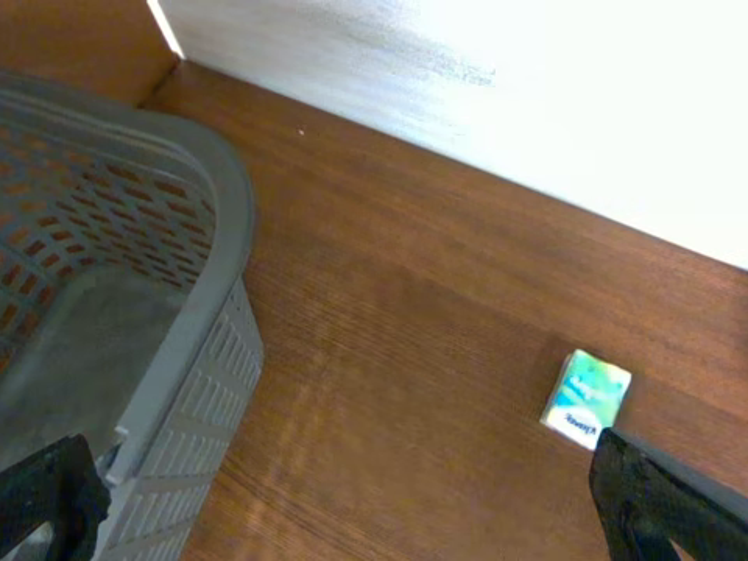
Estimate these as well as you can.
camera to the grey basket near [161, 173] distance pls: approx. 29.3 centimetres
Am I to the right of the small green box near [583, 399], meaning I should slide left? no
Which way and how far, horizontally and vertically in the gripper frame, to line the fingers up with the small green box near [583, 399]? right by 21.2 centimetres, down by 22.3 centimetres
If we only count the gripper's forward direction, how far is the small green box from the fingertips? approx. 29.1 centimetres
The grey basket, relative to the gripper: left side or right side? left
